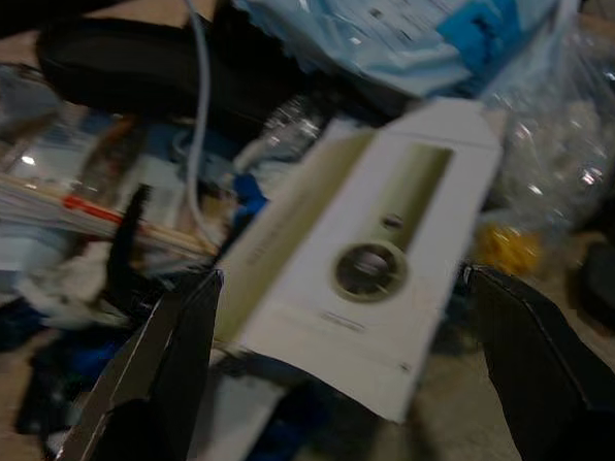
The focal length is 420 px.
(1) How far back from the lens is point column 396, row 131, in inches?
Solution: 8.2 inches.
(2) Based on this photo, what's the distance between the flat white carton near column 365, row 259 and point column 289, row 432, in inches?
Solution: 3.0 inches.
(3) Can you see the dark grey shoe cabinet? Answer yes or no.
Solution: No.
